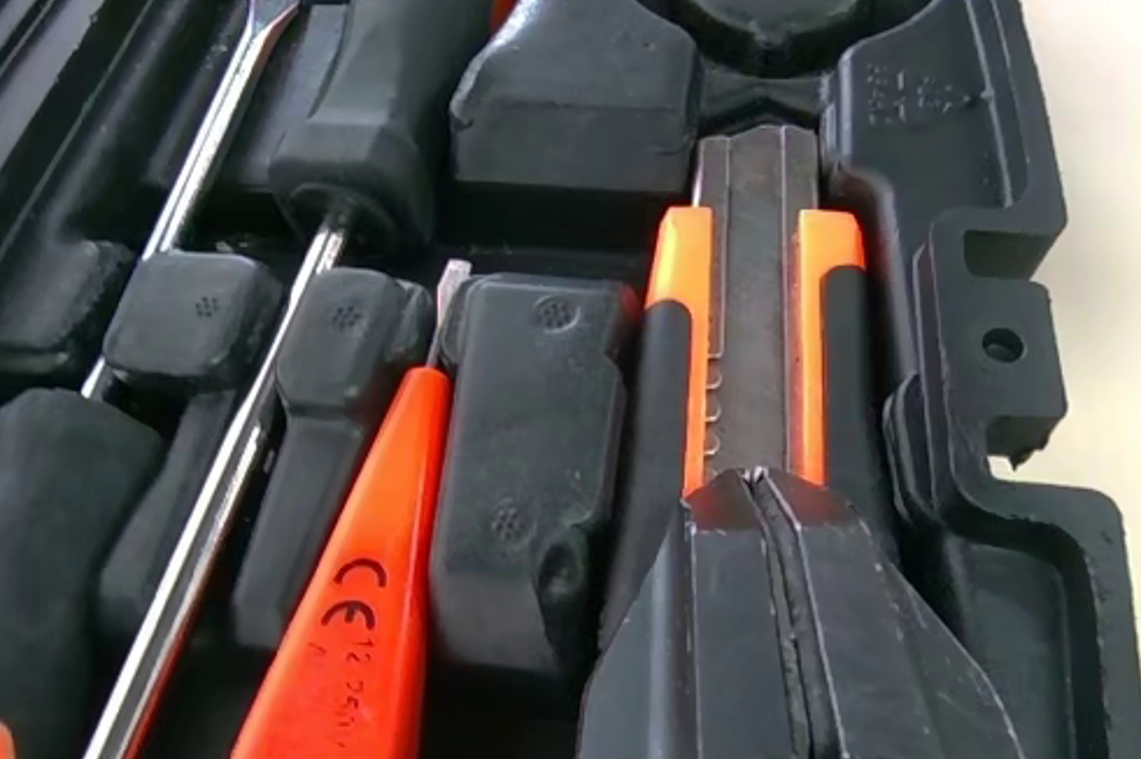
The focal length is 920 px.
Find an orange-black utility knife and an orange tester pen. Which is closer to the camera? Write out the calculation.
Orange-black utility knife: pixel (746, 289), depth ≈ 11.2 cm
Orange tester pen: pixel (343, 662), depth ≈ 8.6 cm
Comparison: 8.6 < 11.2
Answer: orange tester pen
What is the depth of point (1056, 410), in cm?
9.4
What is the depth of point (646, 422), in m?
0.103
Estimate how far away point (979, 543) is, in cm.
9.0
